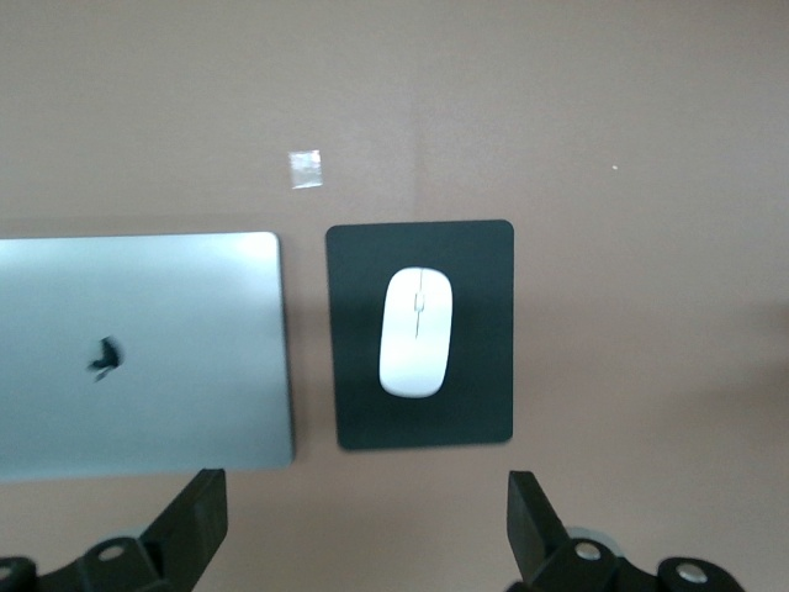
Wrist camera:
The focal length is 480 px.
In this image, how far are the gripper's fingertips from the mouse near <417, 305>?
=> 0.268 m
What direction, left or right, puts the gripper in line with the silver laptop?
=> Left
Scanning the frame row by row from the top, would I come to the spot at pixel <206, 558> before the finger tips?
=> No
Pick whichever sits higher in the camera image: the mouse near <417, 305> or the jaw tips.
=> The mouse near <417, 305>
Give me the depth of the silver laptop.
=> 0.411 m
